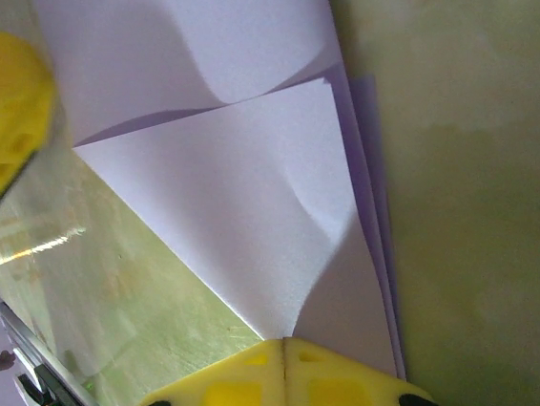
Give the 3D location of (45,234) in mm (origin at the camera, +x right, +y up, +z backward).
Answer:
(-136, -19, -226)

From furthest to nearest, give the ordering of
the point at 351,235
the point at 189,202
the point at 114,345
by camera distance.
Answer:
the point at 114,345
the point at 189,202
the point at 351,235

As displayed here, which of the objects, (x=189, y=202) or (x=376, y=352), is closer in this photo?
(x=376, y=352)

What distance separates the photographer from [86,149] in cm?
13.9

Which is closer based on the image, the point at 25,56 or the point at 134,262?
the point at 25,56

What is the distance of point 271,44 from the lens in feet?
0.219

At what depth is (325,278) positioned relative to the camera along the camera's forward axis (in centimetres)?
7.6

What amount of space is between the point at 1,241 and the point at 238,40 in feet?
1.233

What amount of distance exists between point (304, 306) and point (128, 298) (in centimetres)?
10.6

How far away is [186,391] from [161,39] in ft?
0.251

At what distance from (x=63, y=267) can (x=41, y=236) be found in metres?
0.030

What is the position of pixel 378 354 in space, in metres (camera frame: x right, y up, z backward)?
(0.022, -0.030, -0.073)

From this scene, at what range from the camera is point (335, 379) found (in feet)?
0.229

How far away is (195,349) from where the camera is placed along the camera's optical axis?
0.131 meters

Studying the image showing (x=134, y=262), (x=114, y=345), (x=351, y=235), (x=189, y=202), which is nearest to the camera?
(x=351, y=235)

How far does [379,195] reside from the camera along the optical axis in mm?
63

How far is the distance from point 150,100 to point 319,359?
0.076 meters

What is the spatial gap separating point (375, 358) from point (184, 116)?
6.9cm

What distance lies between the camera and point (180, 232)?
0.109 metres

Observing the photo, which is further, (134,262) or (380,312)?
(134,262)

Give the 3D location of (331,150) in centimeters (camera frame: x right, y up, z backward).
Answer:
(1.1, 0.9, -6.5)

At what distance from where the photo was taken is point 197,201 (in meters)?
0.097

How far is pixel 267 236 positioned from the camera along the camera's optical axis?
0.273ft
